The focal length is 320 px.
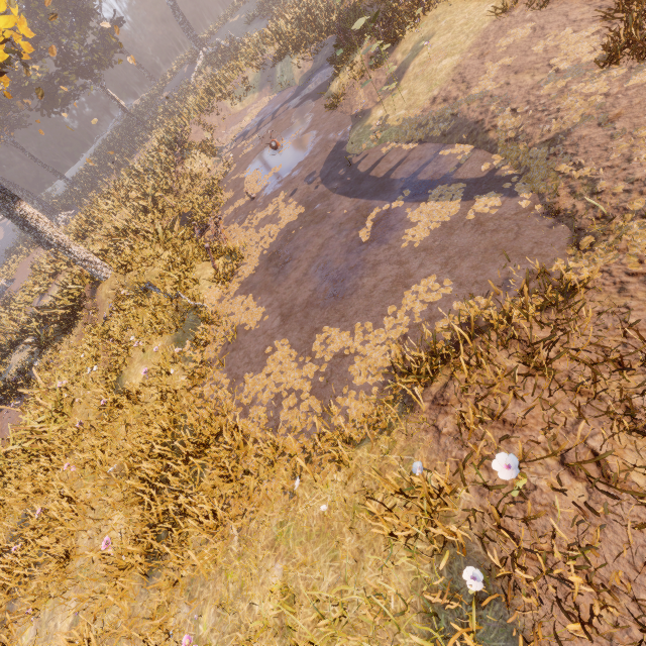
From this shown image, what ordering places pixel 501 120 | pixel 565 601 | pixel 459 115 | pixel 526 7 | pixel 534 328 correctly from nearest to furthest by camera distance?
pixel 565 601 < pixel 534 328 < pixel 501 120 < pixel 459 115 < pixel 526 7

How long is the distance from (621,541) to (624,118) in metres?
5.67

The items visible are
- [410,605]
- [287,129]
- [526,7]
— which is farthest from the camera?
[287,129]

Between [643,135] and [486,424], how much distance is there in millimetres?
4650

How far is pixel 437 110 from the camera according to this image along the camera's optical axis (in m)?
8.24

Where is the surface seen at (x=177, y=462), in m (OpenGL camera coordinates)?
(-2.89, -2.77, -6.40)

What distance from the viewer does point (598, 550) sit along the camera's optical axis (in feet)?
8.34

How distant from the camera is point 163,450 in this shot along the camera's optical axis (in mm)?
7070

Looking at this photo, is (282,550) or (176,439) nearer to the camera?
(282,550)

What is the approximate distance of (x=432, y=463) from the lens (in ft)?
11.5

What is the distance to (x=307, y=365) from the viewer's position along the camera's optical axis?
246 inches

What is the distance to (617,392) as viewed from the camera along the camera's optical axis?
327 centimetres

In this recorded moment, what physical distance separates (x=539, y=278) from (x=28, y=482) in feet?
40.2

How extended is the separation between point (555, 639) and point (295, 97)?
23248 mm

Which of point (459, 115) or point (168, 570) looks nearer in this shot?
point (168, 570)

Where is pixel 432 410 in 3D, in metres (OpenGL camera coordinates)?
(1.34, -1.07, -3.96)

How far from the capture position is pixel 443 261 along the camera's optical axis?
5.82 metres

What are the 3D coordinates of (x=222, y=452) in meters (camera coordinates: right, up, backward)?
(-1.90, -2.46, -6.12)

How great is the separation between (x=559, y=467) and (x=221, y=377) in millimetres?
6489

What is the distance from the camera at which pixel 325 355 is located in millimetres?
6117

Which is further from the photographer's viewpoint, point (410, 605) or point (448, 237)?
point (448, 237)

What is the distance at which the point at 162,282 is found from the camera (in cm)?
1100

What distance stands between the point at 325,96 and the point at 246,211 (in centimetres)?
767
